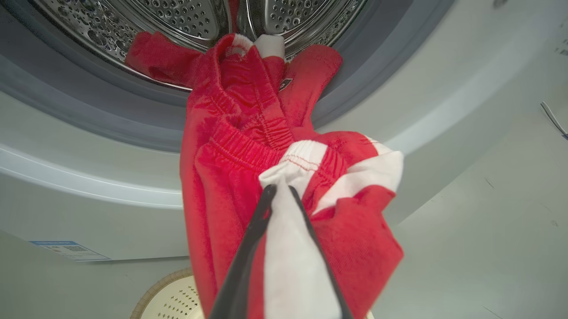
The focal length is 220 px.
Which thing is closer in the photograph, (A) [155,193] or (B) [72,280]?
(A) [155,193]

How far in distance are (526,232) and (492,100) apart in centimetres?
63.7

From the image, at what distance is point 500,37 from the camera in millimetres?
133

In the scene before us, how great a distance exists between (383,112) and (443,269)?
0.46 metres

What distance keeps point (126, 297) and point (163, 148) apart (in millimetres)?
332

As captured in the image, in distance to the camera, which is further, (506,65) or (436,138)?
(436,138)

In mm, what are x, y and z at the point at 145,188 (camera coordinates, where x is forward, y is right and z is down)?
(231, -147, 35)

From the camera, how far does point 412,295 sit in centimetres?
40.8

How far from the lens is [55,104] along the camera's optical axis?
0.508 ft

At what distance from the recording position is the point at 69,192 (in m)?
0.20

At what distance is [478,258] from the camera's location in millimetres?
473

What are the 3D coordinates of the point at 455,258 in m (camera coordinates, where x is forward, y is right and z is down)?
(0.466, 0.379, 0.228)

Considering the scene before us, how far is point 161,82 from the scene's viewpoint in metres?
0.21

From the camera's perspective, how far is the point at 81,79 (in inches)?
7.00

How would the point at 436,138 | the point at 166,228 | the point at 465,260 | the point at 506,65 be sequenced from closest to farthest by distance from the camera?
the point at 506,65 → the point at 436,138 → the point at 166,228 → the point at 465,260

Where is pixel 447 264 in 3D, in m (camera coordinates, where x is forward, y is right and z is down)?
(0.456, 0.352, 0.236)

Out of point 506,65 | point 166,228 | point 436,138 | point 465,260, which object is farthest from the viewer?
point 465,260

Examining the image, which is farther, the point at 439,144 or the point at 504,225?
the point at 504,225

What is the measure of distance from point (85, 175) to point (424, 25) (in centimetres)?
30.7

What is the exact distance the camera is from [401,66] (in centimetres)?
15.4

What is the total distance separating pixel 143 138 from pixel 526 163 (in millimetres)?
1088

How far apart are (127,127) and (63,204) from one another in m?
0.12

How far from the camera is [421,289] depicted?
1.370ft
